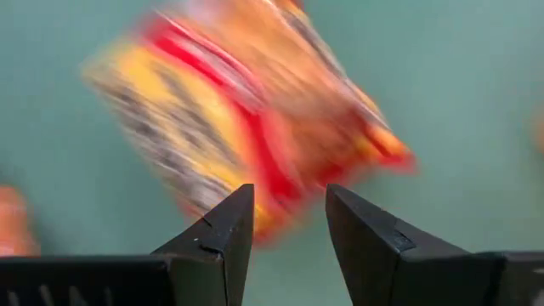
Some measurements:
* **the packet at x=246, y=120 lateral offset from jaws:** left: 2.3 centimetres
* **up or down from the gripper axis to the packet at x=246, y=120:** up
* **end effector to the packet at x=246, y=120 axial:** 4.8 centimetres
